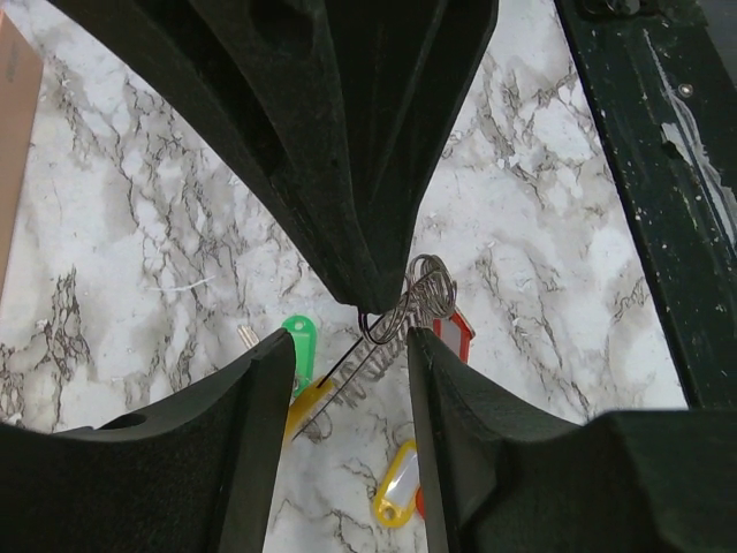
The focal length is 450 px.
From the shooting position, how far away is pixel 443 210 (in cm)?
31.4

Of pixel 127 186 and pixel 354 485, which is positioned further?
pixel 127 186

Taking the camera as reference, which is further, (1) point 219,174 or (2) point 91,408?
(1) point 219,174

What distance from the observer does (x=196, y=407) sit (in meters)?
0.08

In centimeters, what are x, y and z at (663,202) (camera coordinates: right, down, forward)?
(21.5, -5.9, 33.1)

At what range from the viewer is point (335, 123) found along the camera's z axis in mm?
71

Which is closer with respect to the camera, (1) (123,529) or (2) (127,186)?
(1) (123,529)

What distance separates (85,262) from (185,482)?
275 millimetres

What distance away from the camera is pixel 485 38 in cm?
10.0

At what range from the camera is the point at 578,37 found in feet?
1.25

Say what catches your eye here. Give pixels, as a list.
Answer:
- thin keyring (417, 296)

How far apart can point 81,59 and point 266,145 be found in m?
0.35

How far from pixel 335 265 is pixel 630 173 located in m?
0.32

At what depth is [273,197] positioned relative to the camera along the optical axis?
0.09 metres

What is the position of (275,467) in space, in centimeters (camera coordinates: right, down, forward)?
(-2.5, 4.8, 11.7)

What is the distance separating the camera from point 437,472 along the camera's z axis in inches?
3.45

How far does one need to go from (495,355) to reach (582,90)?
9.22 inches

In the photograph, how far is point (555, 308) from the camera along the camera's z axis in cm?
29.5
